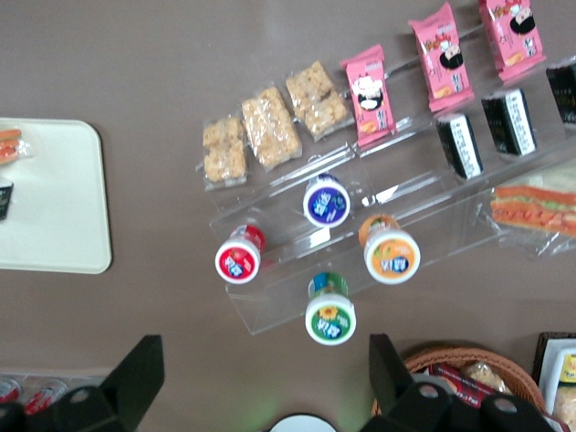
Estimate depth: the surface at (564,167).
36.4 centimeters
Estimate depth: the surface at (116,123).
57.5 centimeters
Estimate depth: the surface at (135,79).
55.6 centimeters
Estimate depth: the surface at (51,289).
65.8 centimeters
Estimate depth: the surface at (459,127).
40.6 centimeters
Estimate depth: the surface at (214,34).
53.1 centimeters
